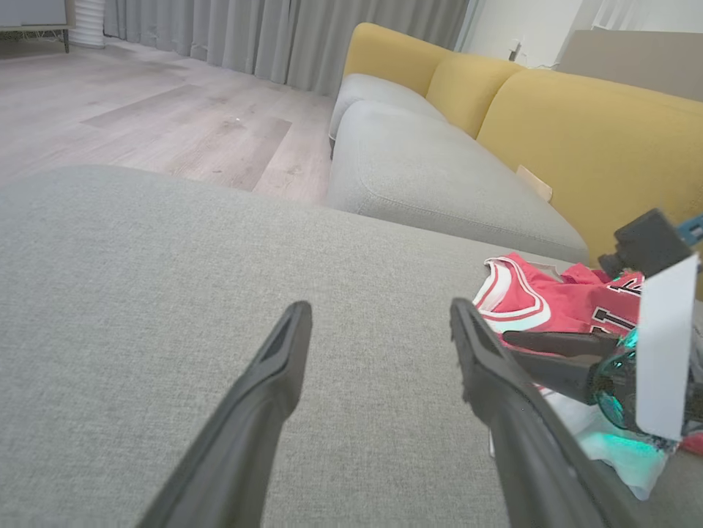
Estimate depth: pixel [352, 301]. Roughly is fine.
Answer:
29 cm
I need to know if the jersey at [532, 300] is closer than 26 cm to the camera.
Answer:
no
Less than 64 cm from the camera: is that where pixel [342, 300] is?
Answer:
yes
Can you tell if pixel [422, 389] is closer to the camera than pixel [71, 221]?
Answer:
yes
